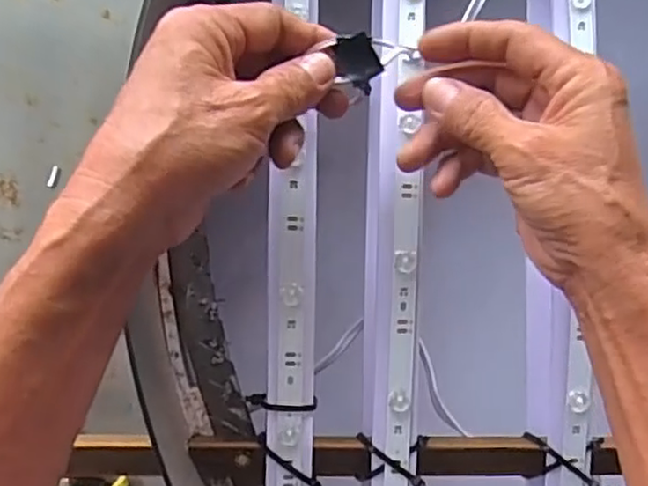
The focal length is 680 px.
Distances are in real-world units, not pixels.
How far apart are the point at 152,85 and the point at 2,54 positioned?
0.263 metres

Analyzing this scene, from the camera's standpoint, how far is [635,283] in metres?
0.275

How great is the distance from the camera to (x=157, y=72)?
0.273 metres

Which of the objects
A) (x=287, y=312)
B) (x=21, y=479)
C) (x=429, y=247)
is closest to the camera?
(x=21, y=479)

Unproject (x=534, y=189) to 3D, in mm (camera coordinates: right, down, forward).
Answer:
(90, -23, 286)

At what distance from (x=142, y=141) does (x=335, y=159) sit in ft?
0.923

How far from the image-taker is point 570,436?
15.12 inches

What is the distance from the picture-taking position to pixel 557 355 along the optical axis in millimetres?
384

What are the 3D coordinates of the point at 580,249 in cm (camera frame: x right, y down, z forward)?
(10.9, 0.3, 28.4)

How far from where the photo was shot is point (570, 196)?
0.280 meters

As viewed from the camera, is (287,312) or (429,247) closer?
(287,312)

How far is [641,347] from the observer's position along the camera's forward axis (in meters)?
0.280

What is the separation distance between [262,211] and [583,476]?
240mm

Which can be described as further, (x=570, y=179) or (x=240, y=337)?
(x=240, y=337)

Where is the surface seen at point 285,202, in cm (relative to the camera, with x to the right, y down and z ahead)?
(-2.1, -2.3, 37.7)

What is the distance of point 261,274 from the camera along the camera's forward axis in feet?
1.275

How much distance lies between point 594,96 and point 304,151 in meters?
0.156

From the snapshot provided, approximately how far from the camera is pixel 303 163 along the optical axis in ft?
1.235

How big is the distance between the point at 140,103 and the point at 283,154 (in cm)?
7.0

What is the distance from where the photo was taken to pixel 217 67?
282 millimetres

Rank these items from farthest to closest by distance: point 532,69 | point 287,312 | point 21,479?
point 287,312 > point 532,69 > point 21,479

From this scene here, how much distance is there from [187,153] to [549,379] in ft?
0.819

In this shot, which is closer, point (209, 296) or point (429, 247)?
point (209, 296)
